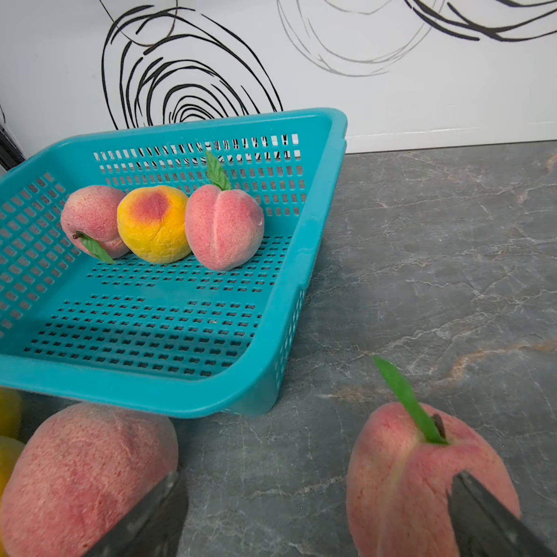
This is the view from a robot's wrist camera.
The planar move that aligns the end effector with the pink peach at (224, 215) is 3.3 in to the left and 0.4 in up.
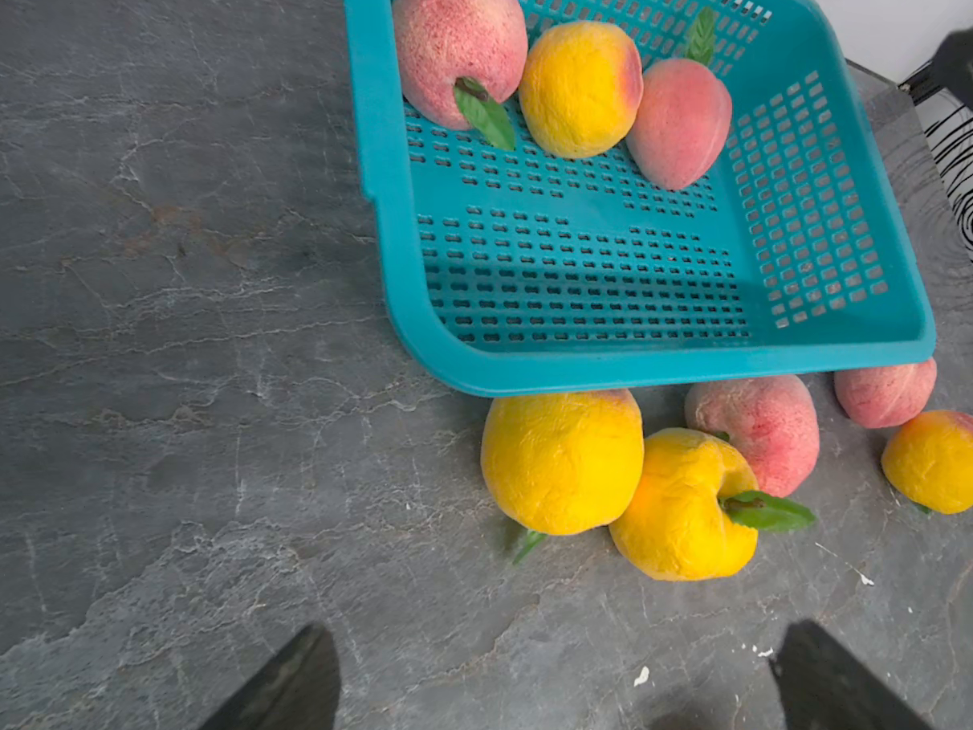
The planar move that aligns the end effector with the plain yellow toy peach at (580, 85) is 0.5 in to the right and 2.8 in up.
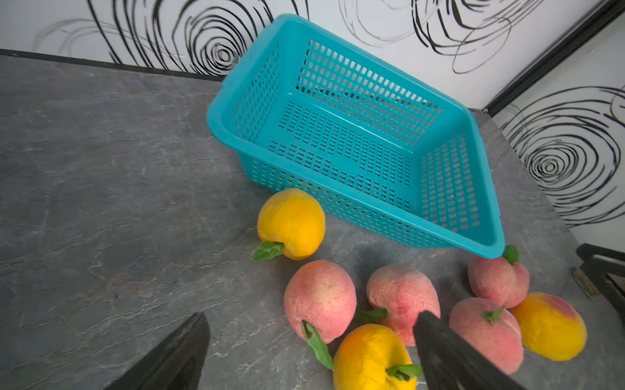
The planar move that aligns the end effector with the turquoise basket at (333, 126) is 1.7 in to the right and 0.6 in up.
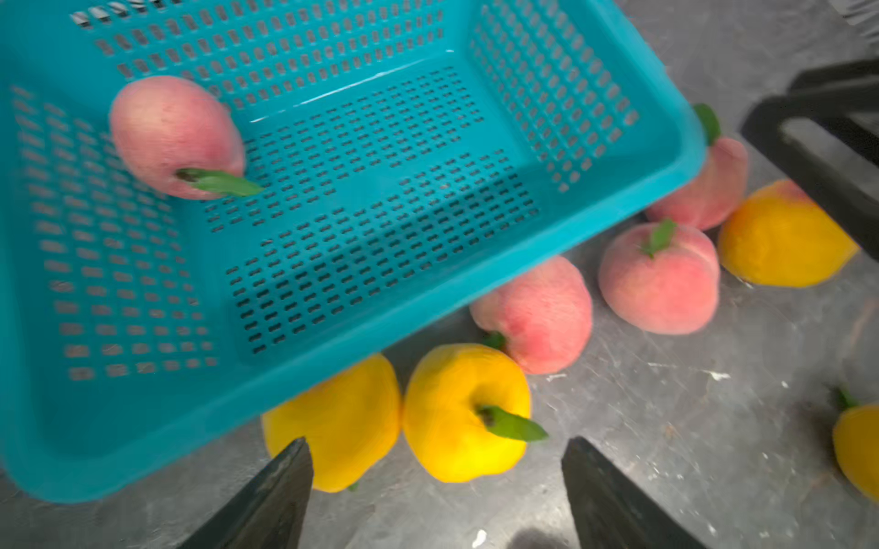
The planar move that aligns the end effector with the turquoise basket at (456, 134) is 0.7 in to the right and 2.8 in up.
